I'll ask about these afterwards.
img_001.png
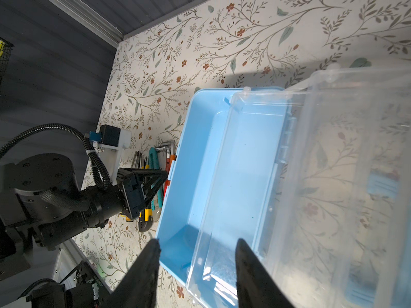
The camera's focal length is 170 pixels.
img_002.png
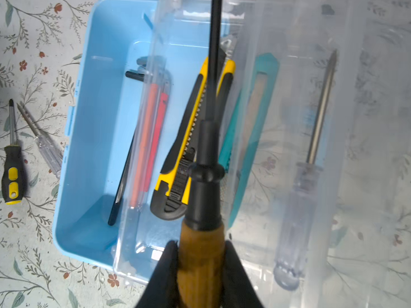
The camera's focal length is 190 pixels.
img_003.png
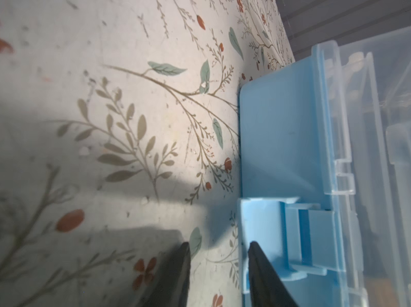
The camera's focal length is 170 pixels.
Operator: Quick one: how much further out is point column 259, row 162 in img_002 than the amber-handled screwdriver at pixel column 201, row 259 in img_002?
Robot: 0.166 m
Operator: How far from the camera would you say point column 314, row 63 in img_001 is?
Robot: 0.263 m
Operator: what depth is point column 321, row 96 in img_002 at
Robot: 0.118 m
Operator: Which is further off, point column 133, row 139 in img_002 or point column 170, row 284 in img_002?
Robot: point column 133, row 139 in img_002
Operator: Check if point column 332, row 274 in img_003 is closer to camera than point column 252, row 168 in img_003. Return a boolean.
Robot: true
